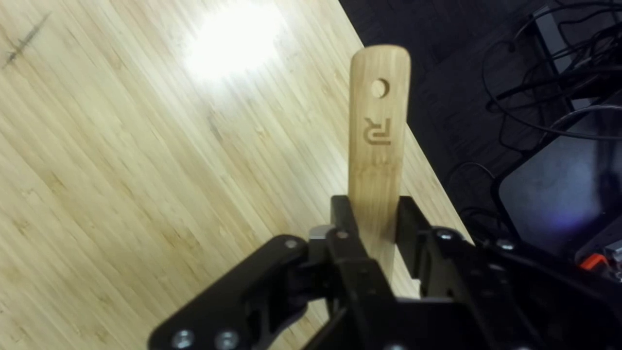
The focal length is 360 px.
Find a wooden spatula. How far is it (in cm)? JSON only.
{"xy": [381, 62], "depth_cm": 14.6}
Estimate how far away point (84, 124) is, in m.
0.244
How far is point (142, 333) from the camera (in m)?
0.262
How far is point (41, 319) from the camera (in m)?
0.246
